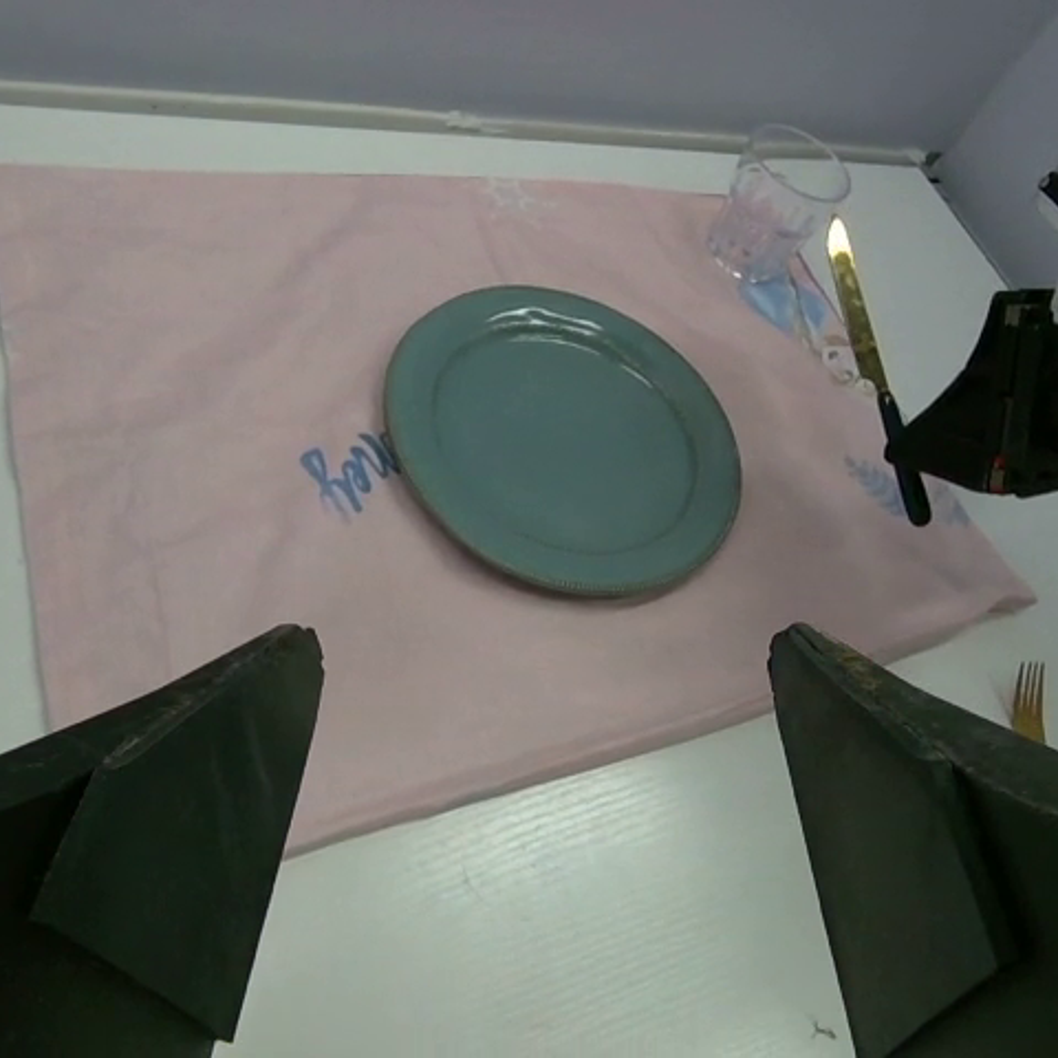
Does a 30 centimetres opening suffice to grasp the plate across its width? Yes.
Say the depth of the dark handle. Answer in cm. 50.1 centimetres.
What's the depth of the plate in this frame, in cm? 50.9 centimetres.
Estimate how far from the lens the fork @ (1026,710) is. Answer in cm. 54.0 centimetres.
